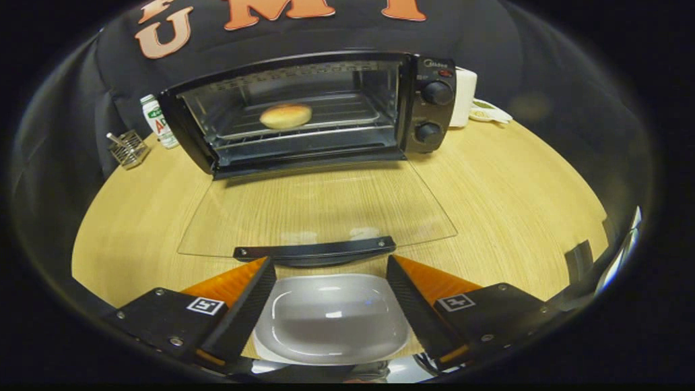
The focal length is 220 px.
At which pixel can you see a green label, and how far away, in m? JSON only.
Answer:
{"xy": [157, 120], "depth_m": 0.375}

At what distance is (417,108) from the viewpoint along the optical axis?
0.244 metres

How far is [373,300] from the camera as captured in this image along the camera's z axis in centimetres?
18.6

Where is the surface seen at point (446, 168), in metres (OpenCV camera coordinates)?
(0.158, -0.048, 0.323)

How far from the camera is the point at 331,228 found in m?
0.256

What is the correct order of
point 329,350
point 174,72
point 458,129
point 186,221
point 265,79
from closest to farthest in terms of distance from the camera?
1. point 329,350
2. point 265,79
3. point 186,221
4. point 458,129
5. point 174,72

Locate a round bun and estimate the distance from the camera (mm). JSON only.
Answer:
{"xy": [285, 115], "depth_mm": 261}

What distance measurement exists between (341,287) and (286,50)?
810 millimetres

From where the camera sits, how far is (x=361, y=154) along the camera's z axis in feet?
0.993

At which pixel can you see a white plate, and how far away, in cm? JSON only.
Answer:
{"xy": [331, 319], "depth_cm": 17.3}

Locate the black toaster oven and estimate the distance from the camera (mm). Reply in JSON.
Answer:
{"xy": [425, 110], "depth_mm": 246}

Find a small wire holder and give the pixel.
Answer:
(128, 148)

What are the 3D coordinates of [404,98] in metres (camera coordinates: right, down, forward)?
(0.072, -0.134, 0.237)

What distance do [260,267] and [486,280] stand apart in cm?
22.4

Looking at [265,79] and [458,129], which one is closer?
[265,79]

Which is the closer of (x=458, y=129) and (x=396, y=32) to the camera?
(x=458, y=129)

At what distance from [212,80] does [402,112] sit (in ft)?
0.777

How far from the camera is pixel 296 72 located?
204mm

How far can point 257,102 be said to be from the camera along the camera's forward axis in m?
0.387

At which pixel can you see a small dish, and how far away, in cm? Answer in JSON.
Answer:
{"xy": [488, 111], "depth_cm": 46.4}

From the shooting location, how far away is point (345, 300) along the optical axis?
0.187 metres

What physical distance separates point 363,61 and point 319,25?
22.96 inches

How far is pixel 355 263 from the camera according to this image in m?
0.219
